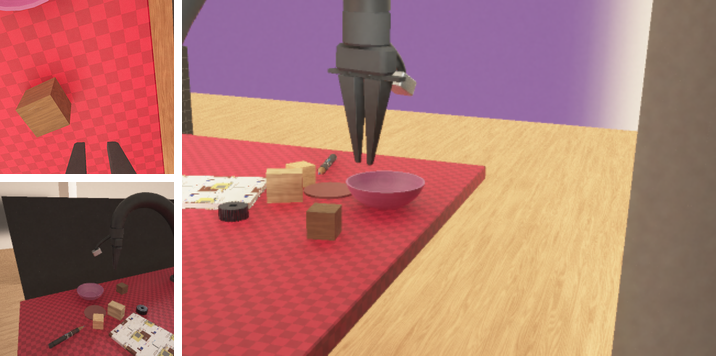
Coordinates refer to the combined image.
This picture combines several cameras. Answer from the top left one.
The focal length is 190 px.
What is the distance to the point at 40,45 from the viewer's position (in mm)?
199

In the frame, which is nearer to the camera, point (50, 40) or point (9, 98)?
point (50, 40)

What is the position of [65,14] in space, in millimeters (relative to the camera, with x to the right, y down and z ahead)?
(-21, -71, 185)

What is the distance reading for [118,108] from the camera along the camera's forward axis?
0.787 ft

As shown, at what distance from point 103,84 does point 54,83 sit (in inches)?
2.27

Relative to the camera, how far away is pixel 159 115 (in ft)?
3.568

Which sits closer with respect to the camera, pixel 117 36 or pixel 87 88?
pixel 117 36

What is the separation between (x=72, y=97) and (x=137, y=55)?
0.291 ft

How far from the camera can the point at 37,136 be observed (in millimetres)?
205

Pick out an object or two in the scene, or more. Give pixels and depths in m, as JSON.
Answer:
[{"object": "cube", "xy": [45, 108], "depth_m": 0.188}]

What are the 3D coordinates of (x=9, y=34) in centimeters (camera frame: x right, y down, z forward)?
(-8.0, -5.4, 19.2)

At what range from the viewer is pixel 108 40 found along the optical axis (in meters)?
0.199

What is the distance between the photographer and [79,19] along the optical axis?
0.188 metres

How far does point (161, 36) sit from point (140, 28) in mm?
757

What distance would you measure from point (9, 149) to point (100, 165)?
137mm

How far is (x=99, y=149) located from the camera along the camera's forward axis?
273 millimetres

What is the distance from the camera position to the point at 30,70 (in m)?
0.211
